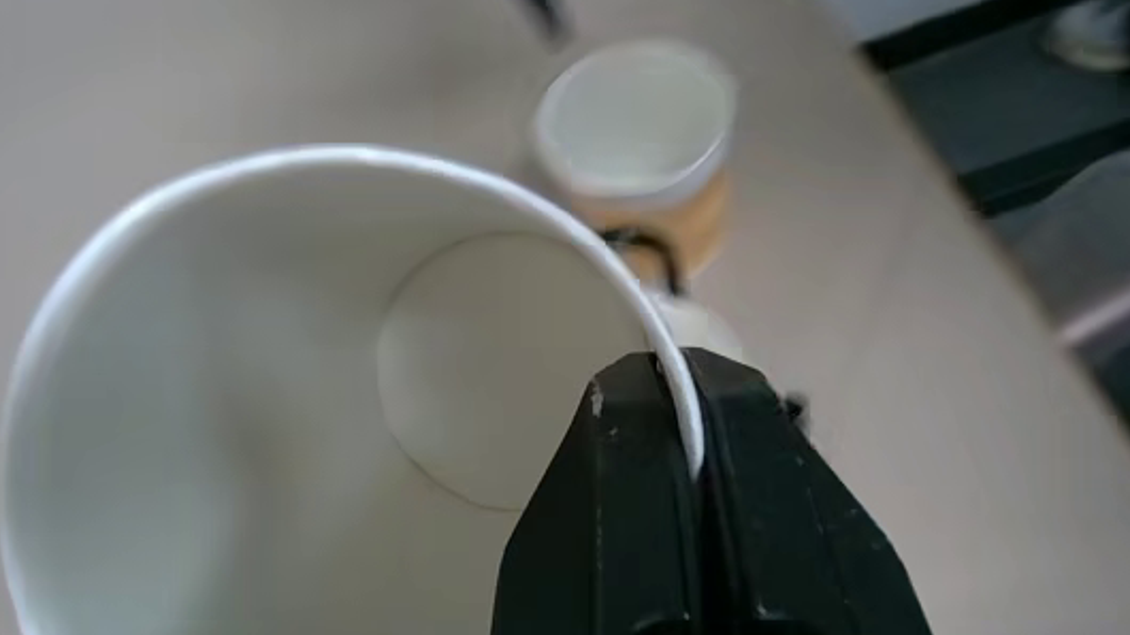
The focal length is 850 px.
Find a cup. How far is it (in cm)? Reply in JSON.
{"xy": [636, 120], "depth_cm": 31.6}
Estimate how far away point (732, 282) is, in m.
0.363
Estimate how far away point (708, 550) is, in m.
0.067
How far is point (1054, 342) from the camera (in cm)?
32.4
